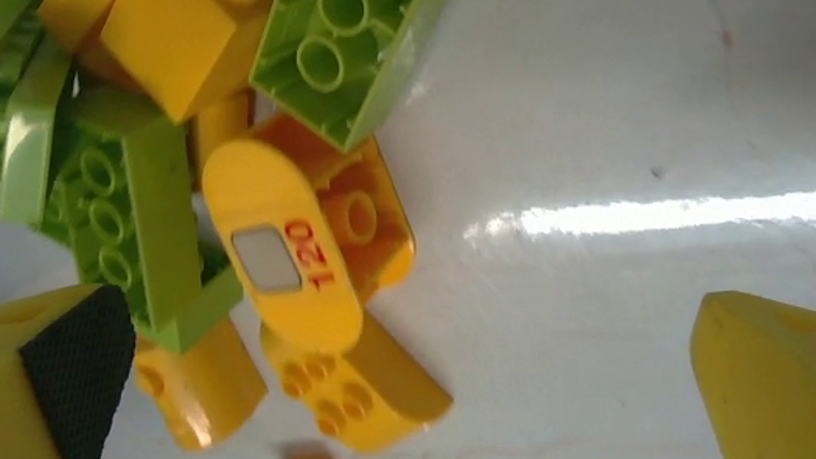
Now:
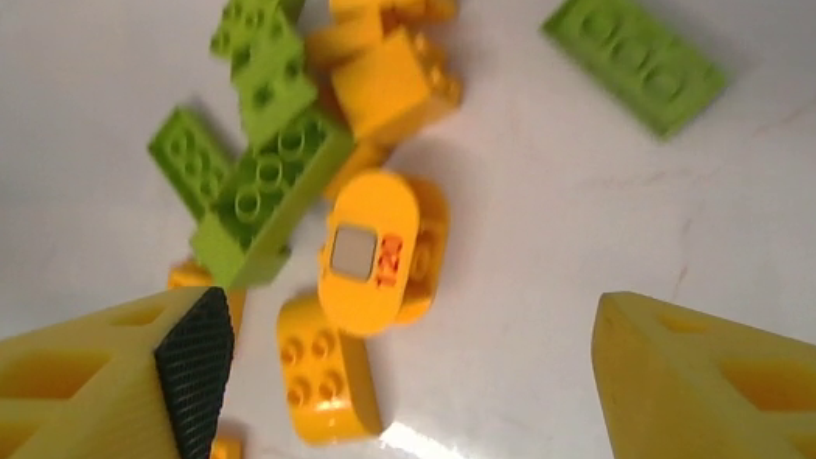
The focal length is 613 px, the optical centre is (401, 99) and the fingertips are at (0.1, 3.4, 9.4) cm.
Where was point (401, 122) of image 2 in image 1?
[227, 69]
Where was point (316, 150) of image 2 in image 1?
[123, 166]
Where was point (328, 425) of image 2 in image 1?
[379, 431]
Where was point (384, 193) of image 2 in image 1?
[252, 172]
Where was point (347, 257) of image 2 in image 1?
[264, 269]
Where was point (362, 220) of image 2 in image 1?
[251, 218]
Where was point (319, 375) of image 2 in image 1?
[338, 393]
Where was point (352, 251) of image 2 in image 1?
[264, 260]
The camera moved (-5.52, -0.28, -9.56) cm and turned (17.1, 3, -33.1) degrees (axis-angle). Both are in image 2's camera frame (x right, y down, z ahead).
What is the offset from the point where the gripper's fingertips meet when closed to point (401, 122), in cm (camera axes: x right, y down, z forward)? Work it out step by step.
In image 1: (227, 69)
Lens distortion: small
Without the rotation = (227, 69) rotated by (-17.1, -3, 33.1) degrees = (186, 142)
Disparity in x = 186 − 401 = -215 px
Pixels from centre = 186 − 401 = -215 px
Depth = (focal length × move right − pixels from centre × move ahead) / disparity = (613 × (-5.52) − (-215) × (-9.56)) / (-215) = (-3383.76 − 2055.4) / (-215) = -5439.16 / (-215) = 25.3 cm
Right of the camera = (x − centre x) × depth / focal length = (401 − 401) × 25.3 / 613 = 0.0 cm
Down from the camera = (y − centre y) × depth / focal length = (122 − 99) × 25.3 / 613 = 0.9 cm
Offset = (right, down, depth) − fingertips = (0.0, 0.9, 25.3) − (0.1, 3.4, 9.4) = (-0.1, -2.5, 15.9) cm
Would the fingertips close on that exact spot? no
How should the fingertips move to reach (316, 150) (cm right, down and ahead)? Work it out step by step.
In image 1: (123, 166)
Lens distortion: small
Without the rotation = (123, 166) rotated by (-17.1, -3, 33.1) degrees = (29, 166)
Disparity in x = 29 − 316 = -287 px
Pixels from centre = 29 − 401 = -372 px
Depth = (focal length × move right − pixels from centre × move ahead) / disparity = (613 × (-5.52) − (-372) × (-9.56)) / (-287) = (-3383.76 − 3556.32) / (-287) = -6940.08 / (-287) = 24.2 cm
Right of the camera = (x − centre x) × depth / focal length = (316 − 401) × 24.2 / 613 = -3.4 cm
Down from the camera = (y − centre y) × depth / focal length = (150 − 99) × 24.2 / 613 = 2.0 cm
Offset = (right, down, depth) − fingertips = (-3.4, 2.0, 24.2) − (0.1, 3.4, 9.4) = (-3.5, -1.4, 14.8) cm
Would the fingertips close on that exact spot? no
